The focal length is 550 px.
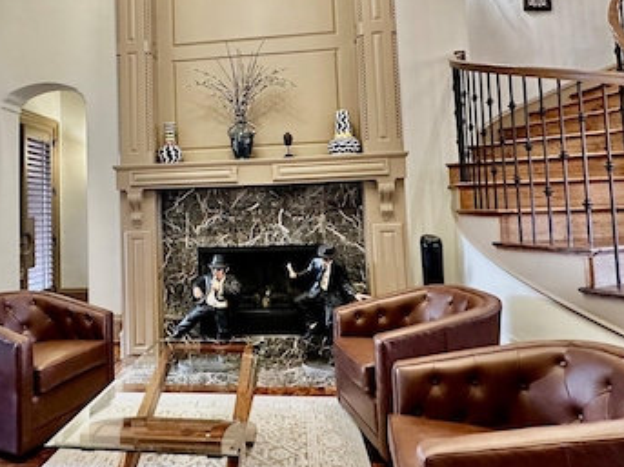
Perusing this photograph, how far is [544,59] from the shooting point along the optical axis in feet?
18.5

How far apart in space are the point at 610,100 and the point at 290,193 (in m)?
2.62

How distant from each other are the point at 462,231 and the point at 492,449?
3.08 metres

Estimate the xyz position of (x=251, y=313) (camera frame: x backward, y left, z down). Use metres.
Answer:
(-4.82, 0.55, 0.68)

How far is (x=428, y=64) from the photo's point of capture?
494 centimetres

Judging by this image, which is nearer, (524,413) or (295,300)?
(524,413)

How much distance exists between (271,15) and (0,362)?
12.1 ft

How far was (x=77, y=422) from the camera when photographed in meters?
2.16

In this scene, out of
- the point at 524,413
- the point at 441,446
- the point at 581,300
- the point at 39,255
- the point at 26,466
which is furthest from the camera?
the point at 39,255

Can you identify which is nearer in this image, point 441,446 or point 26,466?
point 441,446

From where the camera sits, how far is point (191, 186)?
4.67 metres

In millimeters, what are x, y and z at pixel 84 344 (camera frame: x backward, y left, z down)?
(-3228, 1397, 674)

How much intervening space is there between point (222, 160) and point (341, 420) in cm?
238

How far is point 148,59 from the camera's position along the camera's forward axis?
4682 millimetres

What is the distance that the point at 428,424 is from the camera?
2.23 metres

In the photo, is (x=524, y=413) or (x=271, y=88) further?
(x=271, y=88)

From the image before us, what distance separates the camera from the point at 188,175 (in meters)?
4.64

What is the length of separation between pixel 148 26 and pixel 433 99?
2651 millimetres

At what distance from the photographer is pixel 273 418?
3421 millimetres

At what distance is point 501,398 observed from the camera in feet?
7.46

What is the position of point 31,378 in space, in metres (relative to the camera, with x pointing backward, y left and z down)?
(-2.71, 1.45, 0.75)

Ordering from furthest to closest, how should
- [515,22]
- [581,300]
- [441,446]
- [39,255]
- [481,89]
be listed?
[39,255] > [515,22] > [481,89] > [581,300] > [441,446]

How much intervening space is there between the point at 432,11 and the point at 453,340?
128 inches
